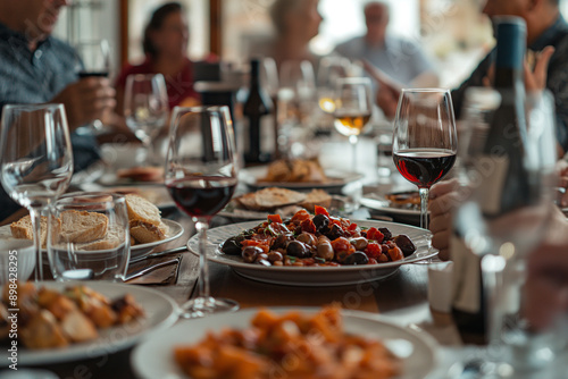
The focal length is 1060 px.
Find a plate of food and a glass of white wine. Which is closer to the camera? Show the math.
Plate of food: pixel (315, 250), depth ≈ 120.9 cm
Glass of white wine: pixel (352, 109), depth ≈ 207.5 cm
Depths: 120.9 < 207.5
Closer: plate of food
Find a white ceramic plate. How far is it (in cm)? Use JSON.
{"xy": [315, 272], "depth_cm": 114.0}
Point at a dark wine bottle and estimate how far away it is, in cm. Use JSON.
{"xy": [491, 185], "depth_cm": 93.9}
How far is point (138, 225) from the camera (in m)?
1.29
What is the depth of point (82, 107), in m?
2.25
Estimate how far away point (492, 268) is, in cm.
95.5
